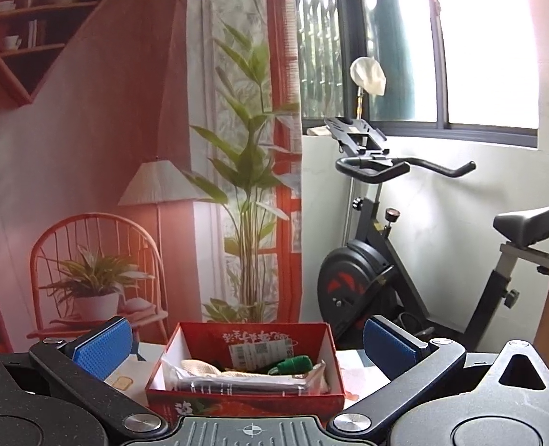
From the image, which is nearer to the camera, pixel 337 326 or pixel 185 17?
pixel 185 17

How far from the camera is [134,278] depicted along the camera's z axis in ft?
3.319

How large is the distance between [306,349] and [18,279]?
821mm

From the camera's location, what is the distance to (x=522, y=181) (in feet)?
3.237

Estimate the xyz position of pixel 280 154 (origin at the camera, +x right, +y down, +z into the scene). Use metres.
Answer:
(0.020, -0.224, 1.161)

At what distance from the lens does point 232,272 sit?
115.8 centimetres

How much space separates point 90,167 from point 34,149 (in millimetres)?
176

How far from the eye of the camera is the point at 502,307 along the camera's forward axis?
1.079 metres

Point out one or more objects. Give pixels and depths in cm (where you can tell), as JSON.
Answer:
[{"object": "beige cloth", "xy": [201, 367]}, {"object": "clear-wrapped dark packet", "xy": [246, 386]}, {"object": "exercise bike", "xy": [398, 264], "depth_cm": 122.2}]

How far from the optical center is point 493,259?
111.4 centimetres

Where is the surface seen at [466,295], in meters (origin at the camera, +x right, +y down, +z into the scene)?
(0.755, 0.272, 1.231)

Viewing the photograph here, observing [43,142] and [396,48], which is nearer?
[43,142]

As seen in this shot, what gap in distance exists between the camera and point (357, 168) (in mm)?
1067

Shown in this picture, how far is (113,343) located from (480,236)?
1.335m

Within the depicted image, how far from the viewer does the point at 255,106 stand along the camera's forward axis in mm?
1091

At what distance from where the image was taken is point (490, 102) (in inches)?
46.87

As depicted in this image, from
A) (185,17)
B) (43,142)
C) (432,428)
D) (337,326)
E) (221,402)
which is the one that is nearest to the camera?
(432,428)

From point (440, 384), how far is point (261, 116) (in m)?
1.103
